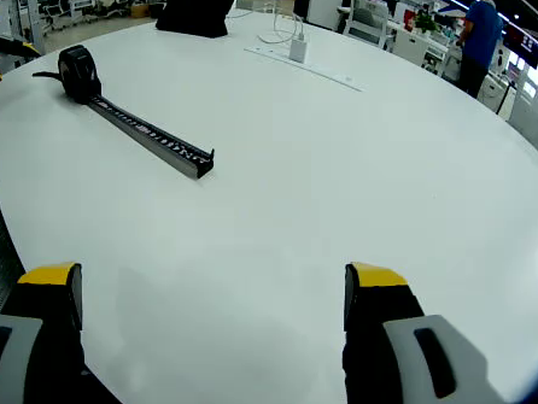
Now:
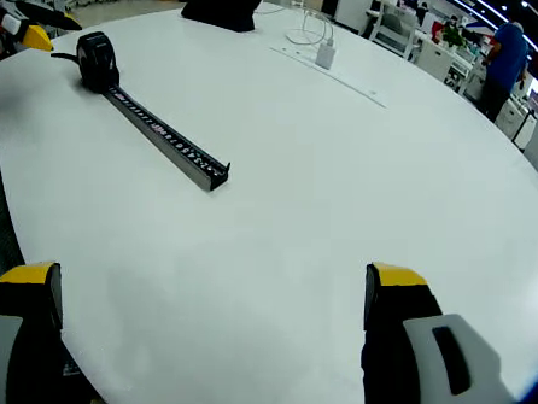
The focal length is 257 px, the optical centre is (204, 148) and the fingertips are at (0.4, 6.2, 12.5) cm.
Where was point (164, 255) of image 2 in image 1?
[160, 253]
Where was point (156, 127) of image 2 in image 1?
[140, 127]
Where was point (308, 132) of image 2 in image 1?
[287, 119]
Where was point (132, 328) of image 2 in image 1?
[135, 332]
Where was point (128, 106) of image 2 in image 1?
[112, 112]
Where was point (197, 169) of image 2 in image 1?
[183, 160]
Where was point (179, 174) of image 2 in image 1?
[166, 167]
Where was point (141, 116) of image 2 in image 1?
[125, 119]
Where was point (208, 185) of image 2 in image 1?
[195, 173]
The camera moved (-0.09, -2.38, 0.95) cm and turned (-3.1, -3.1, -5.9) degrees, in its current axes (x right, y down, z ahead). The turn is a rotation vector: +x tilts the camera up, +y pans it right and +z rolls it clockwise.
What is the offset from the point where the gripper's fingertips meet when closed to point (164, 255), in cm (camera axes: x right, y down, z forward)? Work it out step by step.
In image 1: (160, 253)
Lens distortion: too large to triangulate
Depth ~ 19.6 cm
Right of the camera ~ -3.3 cm
Down from the camera ~ 8.8 cm
From the fingertips = (right, down, depth) - fingertips = (-3.3, 8.8, 19.6) - (0.4, 6.2, 12.5) = (-3.7, 2.6, 7.1) cm
Between the fingers? no
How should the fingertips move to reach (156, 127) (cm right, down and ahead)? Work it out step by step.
In image 1: (140, 127)
Lens distortion: small
With the camera's turn undone = (140, 127) rotated by (3.1, 3.1, 5.9) degrees = (157, 108)
Parallax in y = 108 - 127 = -19 px
Pixels from centre = 108 - 148 = -40 px
Depth = (focal length * move down - pixels from centre * move ahead) / parallax = (257 * (-2.38) - (-40) * 0.95) / (-19) = (-611.66 - (-38)) / (-19) = -573.66 / (-19) = 30.2 cm
Right of the camera ~ -5.8 cm
Down from the camera ~ -2.5 cm
From the fingertips = (right, down, depth) - fingertips = (-5.8, -2.5, 30.2) - (0.4, 6.2, 12.5) = (-6.2, -8.7, 17.7) cm
Between the fingers? no
